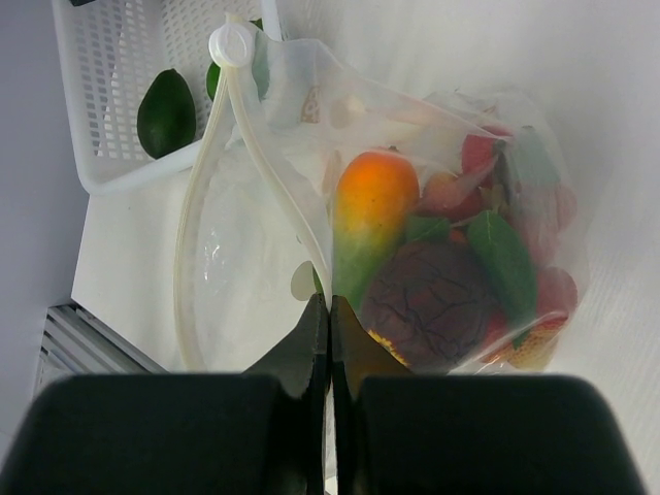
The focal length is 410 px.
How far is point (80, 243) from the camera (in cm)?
59.9
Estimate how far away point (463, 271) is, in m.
0.205
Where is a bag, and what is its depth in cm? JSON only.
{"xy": [431, 208], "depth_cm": 22.5}
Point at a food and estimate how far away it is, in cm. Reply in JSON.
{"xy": [166, 112], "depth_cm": 42.4}
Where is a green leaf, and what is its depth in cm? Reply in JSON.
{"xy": [498, 246], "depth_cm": 21.2}
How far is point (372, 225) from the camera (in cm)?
22.1
